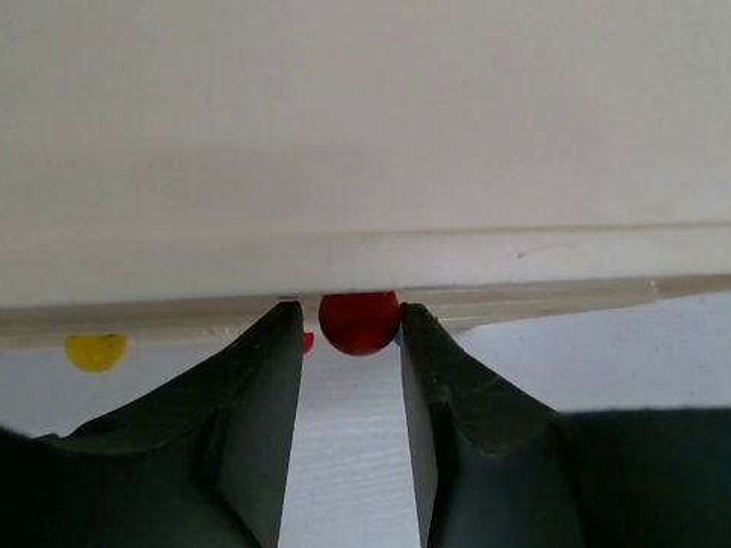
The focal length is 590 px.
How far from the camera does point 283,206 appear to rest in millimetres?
98

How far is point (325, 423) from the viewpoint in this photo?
1.080ft

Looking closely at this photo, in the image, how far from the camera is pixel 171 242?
0.09m

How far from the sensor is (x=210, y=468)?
70 mm

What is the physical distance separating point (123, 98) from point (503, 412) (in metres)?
0.08

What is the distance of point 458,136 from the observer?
0.11 metres

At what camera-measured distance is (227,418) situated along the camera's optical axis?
7.9 cm

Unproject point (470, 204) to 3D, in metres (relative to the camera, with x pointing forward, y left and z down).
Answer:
(0.105, -0.019, -0.012)

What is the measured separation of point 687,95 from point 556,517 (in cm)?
11.1

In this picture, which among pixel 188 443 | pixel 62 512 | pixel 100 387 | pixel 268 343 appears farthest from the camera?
pixel 100 387

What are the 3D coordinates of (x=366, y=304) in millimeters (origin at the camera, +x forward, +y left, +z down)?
(134, 0, 7)

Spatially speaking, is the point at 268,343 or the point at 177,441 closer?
the point at 177,441

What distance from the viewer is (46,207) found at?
0.09 m

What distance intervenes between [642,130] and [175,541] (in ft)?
0.35

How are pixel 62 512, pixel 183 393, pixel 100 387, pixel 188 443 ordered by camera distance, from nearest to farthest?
pixel 62 512 < pixel 188 443 < pixel 183 393 < pixel 100 387

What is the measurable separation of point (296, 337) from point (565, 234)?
6.6 cm

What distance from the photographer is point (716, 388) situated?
38.5cm

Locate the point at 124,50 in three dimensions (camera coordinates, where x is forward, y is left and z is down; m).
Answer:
(0.096, 0.040, -0.037)

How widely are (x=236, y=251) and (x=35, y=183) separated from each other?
1.26 inches

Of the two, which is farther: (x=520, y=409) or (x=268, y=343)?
(x=268, y=343)

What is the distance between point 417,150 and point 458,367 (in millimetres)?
38

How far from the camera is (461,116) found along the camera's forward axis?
0.11m

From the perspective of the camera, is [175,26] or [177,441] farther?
[175,26]
